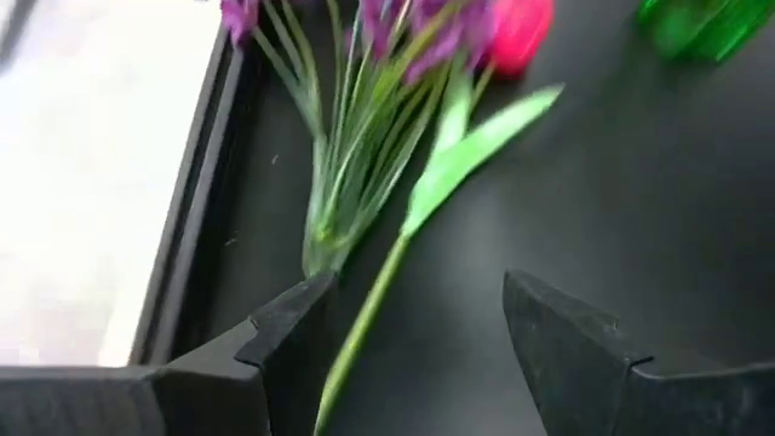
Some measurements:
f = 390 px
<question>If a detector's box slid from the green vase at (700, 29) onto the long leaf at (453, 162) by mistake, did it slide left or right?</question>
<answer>Left</answer>
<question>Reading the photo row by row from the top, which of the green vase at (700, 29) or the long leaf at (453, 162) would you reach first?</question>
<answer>The green vase</answer>
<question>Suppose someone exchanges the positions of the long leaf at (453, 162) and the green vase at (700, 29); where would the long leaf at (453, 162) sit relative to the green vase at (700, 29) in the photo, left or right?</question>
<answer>Right</answer>
